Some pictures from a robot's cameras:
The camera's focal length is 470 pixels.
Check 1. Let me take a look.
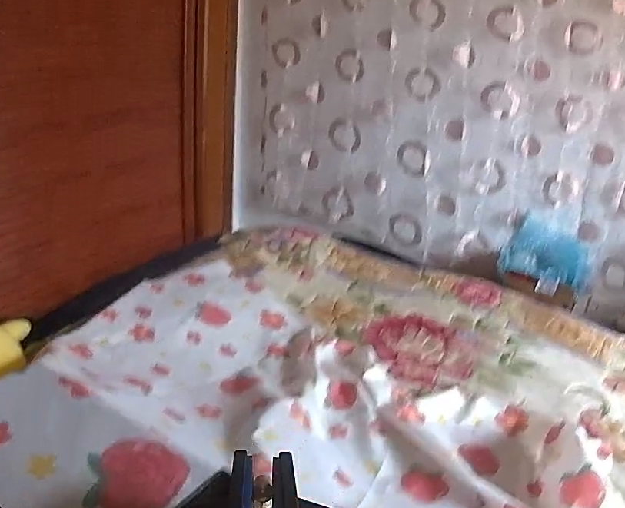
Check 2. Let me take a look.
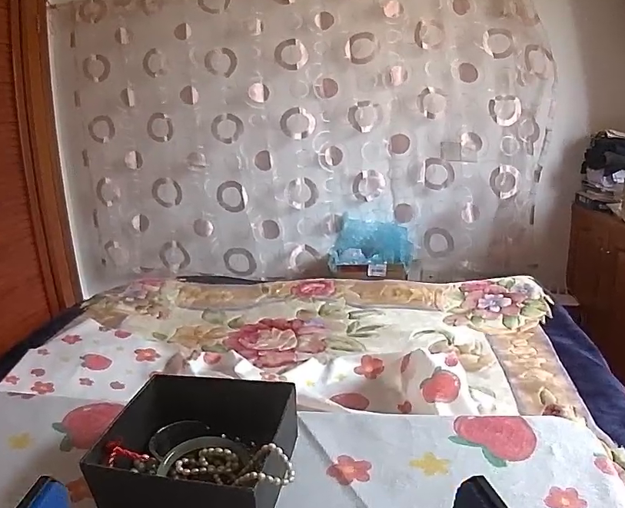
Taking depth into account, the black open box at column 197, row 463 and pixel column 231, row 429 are 62 mm apart.
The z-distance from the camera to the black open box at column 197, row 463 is 314 mm.
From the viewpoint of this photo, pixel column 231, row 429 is 373 mm away.
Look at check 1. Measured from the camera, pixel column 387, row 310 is 1152 mm away.
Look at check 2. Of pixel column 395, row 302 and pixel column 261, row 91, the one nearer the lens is pixel column 395, row 302.
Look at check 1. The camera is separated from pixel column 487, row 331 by 1091 mm.
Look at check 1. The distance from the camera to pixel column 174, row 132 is 1205 mm.
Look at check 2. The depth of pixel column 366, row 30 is 1937 mm.
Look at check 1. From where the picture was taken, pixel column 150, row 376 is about 725 mm away.
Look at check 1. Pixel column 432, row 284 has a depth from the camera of 1276 mm.
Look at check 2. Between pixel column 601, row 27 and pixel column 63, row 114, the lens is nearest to pixel column 601, row 27.
